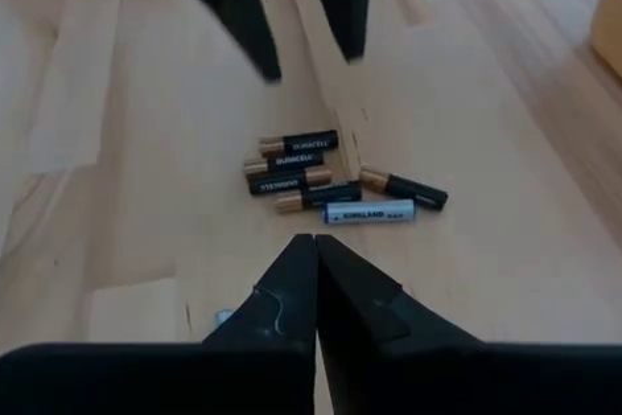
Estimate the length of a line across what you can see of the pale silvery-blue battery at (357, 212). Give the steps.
Physical span: about 4.3 cm
Endpoints: (323, 214), (414, 210)
Apparent span = sqrt((414 - 323)^2 + (214 - 210)^2) = 91 px
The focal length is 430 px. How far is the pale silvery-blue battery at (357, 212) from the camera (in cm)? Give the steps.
Distance = focal length * physical span / apparent span = 430 * 4.3 / 91 = 20.3 cm
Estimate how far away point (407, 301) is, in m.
0.070
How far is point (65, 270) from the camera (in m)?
0.213
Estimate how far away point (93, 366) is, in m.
0.035
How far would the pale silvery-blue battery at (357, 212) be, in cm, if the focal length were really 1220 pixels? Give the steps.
Distance = focal length * physical span / apparent span = 1220 * 4.3 / 91 = 57.6 cm
